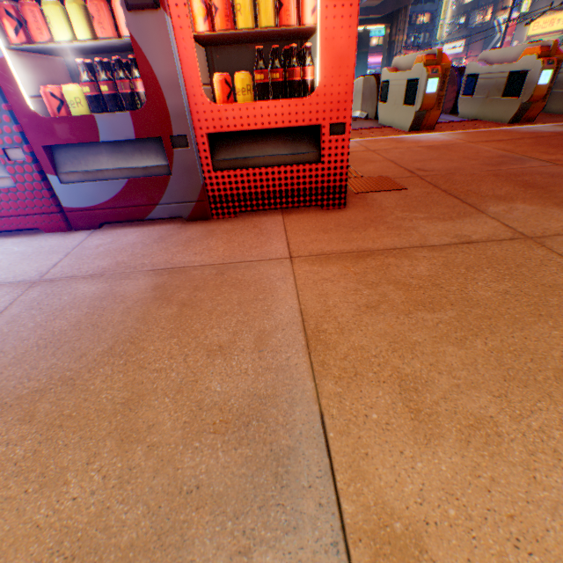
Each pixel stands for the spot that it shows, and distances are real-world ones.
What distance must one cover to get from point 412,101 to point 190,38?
494cm

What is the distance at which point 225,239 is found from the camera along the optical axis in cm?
200

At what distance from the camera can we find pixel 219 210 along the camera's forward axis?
90.1 inches

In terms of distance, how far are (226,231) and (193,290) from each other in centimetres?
74

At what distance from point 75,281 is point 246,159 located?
54.8 inches

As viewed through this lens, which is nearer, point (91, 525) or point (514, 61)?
point (91, 525)

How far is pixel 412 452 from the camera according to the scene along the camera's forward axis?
31.1 inches

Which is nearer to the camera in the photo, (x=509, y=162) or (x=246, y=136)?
(x=246, y=136)

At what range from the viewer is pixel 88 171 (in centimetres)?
207

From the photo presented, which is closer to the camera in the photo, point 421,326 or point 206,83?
point 421,326

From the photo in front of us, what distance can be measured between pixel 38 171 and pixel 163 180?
873 millimetres

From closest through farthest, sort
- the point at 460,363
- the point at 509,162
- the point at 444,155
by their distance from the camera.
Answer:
the point at 460,363
the point at 509,162
the point at 444,155

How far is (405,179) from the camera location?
9.63 ft

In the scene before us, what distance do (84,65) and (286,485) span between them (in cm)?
253

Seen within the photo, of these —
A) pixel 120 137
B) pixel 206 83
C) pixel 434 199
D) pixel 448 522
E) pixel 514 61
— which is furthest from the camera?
pixel 514 61

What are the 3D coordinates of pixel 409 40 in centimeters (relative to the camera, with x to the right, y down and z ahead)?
(2707, -5088, 5953)

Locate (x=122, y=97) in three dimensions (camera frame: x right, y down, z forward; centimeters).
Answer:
(-108, -125, 191)

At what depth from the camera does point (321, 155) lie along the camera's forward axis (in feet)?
6.90

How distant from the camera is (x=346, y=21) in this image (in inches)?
66.6

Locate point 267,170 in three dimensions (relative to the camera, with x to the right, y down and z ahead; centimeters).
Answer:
(-10, -85, 214)

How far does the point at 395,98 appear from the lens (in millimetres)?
5762

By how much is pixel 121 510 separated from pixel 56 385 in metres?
0.58

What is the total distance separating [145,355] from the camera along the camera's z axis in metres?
1.14
